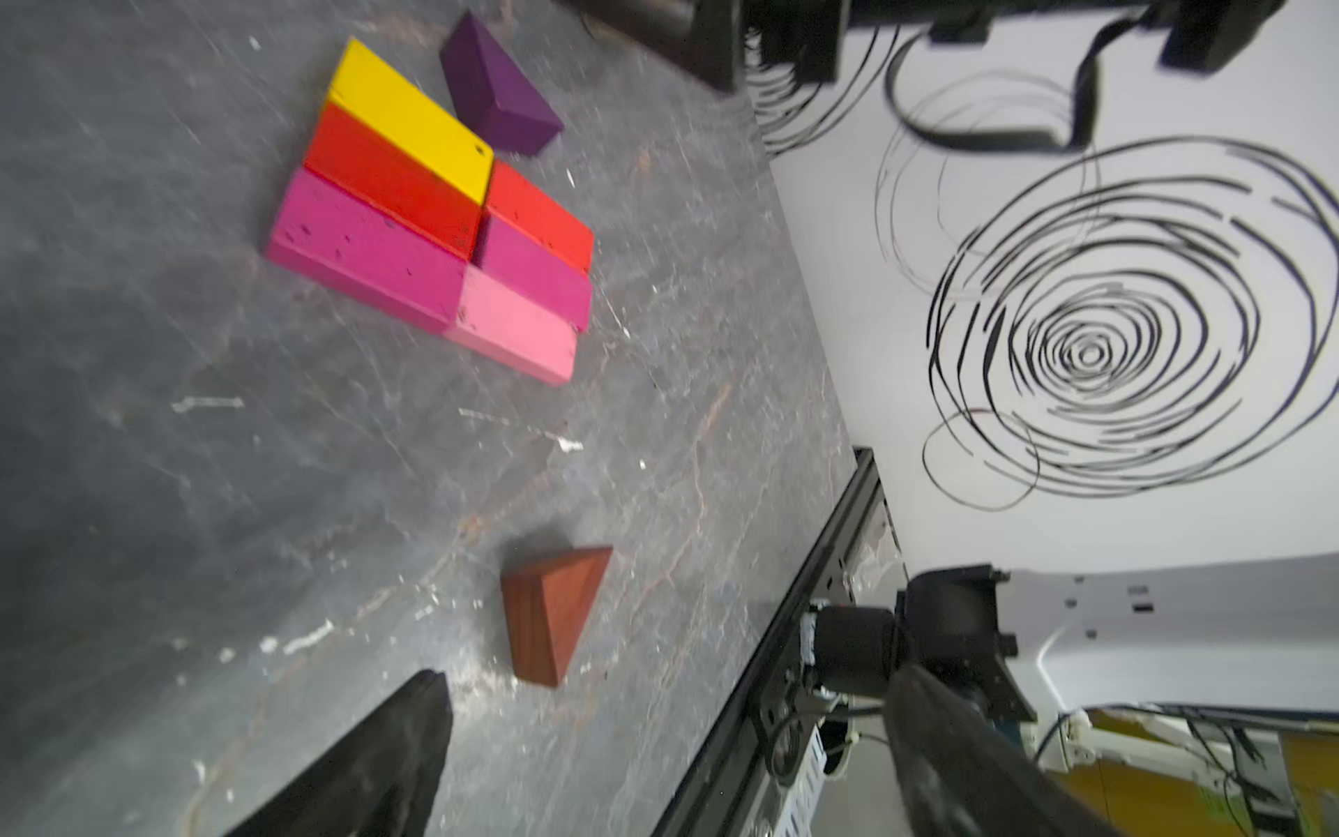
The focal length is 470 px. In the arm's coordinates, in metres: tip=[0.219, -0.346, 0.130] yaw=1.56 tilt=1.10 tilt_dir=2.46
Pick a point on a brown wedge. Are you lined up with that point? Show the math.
Brown wedge: pixel (551, 613)
Going straight down, the gripper lands at: (403, 642)
Offset right in the picture ≈ 0.042 m
Offset up in the picture ≈ 0.008 m
Picture right, in the arm's axes = (cos(yaw), sin(yaw)) = (cos(1.56), sin(1.56)) = (0.011, 1.000)
Picture up, in the arm's axes = (-sin(yaw), cos(yaw)) = (-1.000, 0.011)
Move = offset right × picture right + offset up × picture up = 0.042 × (0.011, 1.000) + 0.008 × (-1.000, 0.011) = (-0.008, 0.042) m
Target = tip + move = (0.219, -0.346) + (-0.008, 0.042) = (0.211, -0.304) m
Length of the move = √((-0.008)² + 0.042²) = 0.043 m
Lined up (within 0.02 m)? 0.043 ≥ 0.02, so no
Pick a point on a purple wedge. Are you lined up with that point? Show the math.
Purple wedge: pixel (501, 95)
Going straight down, the gripper lands at: (403, 642)
Offset right in the picture ≈ -0.004 m
Offset up in the picture ≈ 0.216 m
Picture right, in the arm's axes = (cos(yaw), sin(yaw)) = (cos(1.56), sin(1.56)) = (0.011, 1.000)
Picture up, in the arm's axes = (-sin(yaw), cos(yaw)) = (-1.000, 0.011)
Move = offset right × picture right + offset up × picture up = -0.004 × (0.011, 1.000) + 0.216 × (-1.000, 0.011) = (-0.216, -0.002) m
Target = tip + move = (0.219, -0.346) + (-0.216, -0.002) = (0.003, -0.348) m
Length of the move = √((-0.216)² + (-0.002)²) = 0.216 m
Lined up (within 0.02 m)? 0.216 ≥ 0.02, so no
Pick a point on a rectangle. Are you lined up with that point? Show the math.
Rectangle: pixel (434, 209)
Going straight down, the gripper lands at: (403, 642)
Offset right in the picture ≈ -0.019 m (measured in the arm's xy plane; from this camera angle, the point appears right of the landing spot)
Offset up in the picture ≈ 0.156 m
Picture right, in the arm's axes = (cos(yaw), sin(yaw)) = (cos(1.56), sin(1.56)) = (0.011, 1.000)
Picture up, in the arm's axes = (-sin(yaw), cos(yaw)) = (-1.000, 0.011)
Move = offset right × picture right + offset up × picture up = -0.019 × (0.011, 1.000) + 0.156 × (-1.000, 0.011) = (-0.156, -0.017) m
Target = tip + move = (0.219, -0.346) + (-0.156, -0.017) = (0.063, -0.363) m
Length of the move = √((-0.156)² + (-0.017)²) = 0.157 m
Lined up (within 0.02 m)? 0.157 ≥ 0.02, so no
